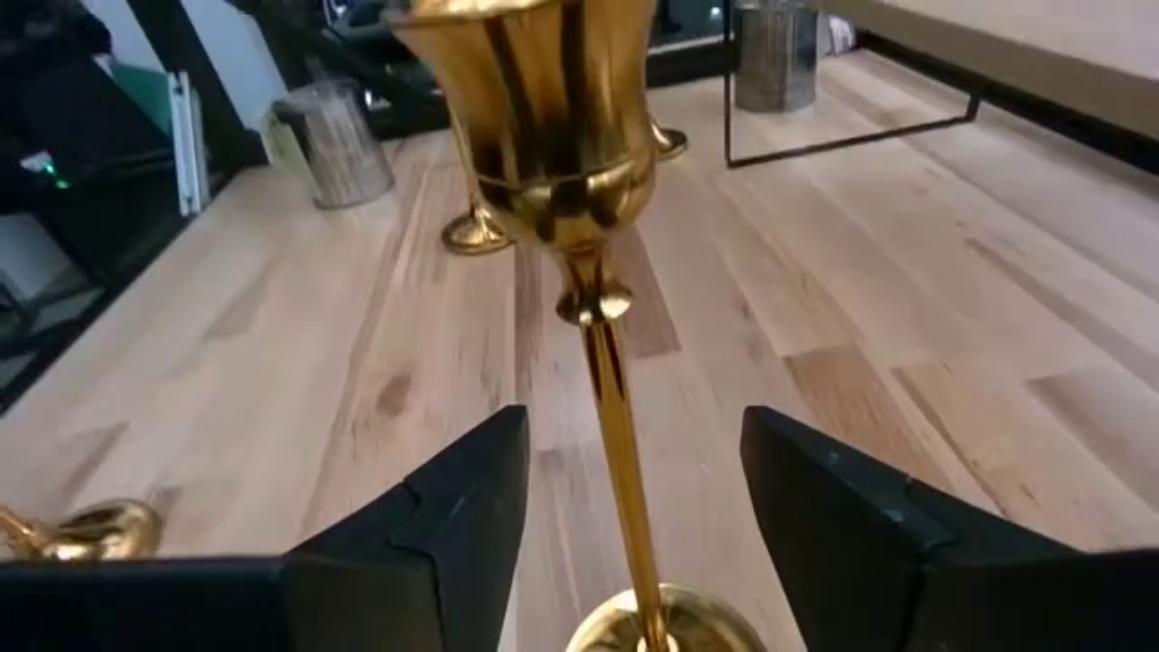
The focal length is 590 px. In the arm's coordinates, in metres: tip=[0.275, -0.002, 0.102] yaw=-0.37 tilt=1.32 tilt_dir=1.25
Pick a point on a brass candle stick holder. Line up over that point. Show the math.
Brass candle stick holder: at (533, 62)
Going straight down, the gripper lands: below the picture
Gap right in the picture ~ -0.005 m
Gap up in the picture ~ -0.014 m (as if seen from straight overhead; perspective puts the point's pixel above the landing spot)
Picture right, in the arm's axes = (cos(yaw), sin(yaw)) = (cos(-0.37), sin(-0.37)) = (0.932, -0.362)
Picture up, in the arm's axes = (-sin(yaw), cos(yaw)) = (0.362, 0.932)
Move = gap right * picture right + gap up * picture up = -0.005 * (0.932, -0.362) + (-0.014) * (0.362, 0.932) = (-0.010, -0.011) m
Target = tip + move = (0.275, -0.002) + (-0.010, -0.011) = (0.265, -0.013) m
Distance to move = sqrt((-0.010)**2 + (-0.011)**2) = 0.015 m
Lined up to begin with (within 0.02 m)? 0.015 < 0.02, so yes
